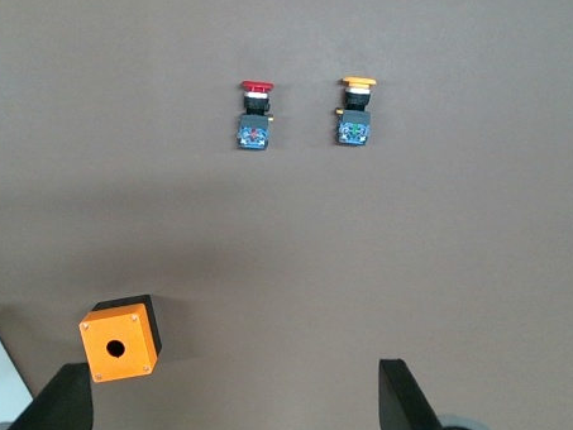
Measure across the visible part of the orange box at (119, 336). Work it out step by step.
Real span ≈ 9.7 cm
Edge pixels: (112, 299), (128, 378)
Span in the image = √((128 − 112)² + (378 − 299)²) = 81 px
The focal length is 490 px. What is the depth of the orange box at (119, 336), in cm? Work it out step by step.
Distance from the camera = focal length × real span ÷ span in the image = 490 × 9.7 ÷ 81 = 58.7 cm
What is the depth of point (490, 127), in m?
0.595
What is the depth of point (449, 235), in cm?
61.9
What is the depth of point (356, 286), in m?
0.629
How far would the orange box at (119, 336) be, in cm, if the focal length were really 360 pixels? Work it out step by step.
Distance from the camera = focal length × real span ÷ span in the image = 360 × 9.7 ÷ 81 = 43.1 cm
